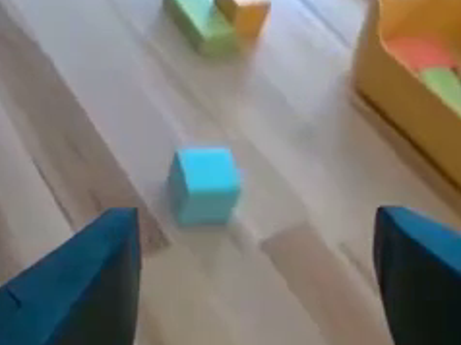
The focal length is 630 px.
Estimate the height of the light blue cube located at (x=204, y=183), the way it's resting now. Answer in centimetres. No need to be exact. 3 cm
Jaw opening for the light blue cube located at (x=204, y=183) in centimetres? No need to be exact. 4 cm
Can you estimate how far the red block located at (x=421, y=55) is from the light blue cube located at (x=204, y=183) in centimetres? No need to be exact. 23 cm
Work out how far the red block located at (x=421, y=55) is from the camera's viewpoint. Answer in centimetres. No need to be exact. 46 cm
